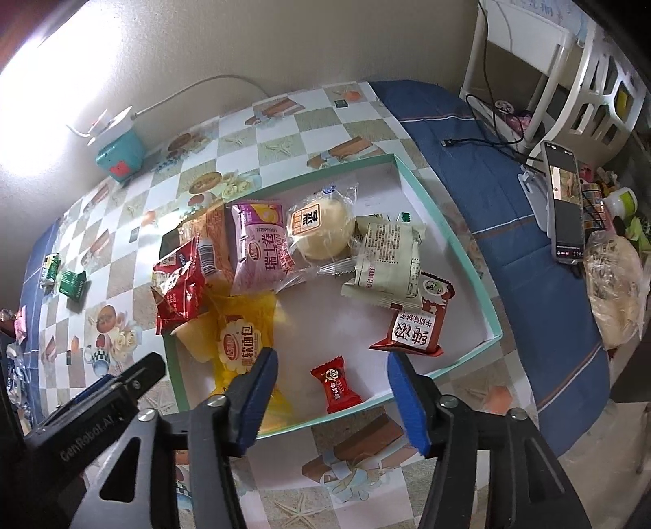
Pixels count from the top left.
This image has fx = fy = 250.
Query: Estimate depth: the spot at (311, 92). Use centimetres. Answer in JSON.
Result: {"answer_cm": 35.4}
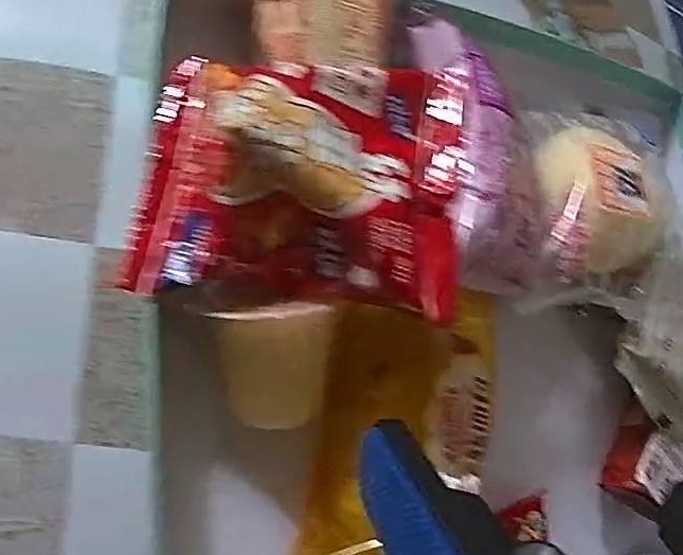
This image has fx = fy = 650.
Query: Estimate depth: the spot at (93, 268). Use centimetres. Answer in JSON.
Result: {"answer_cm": 18.8}
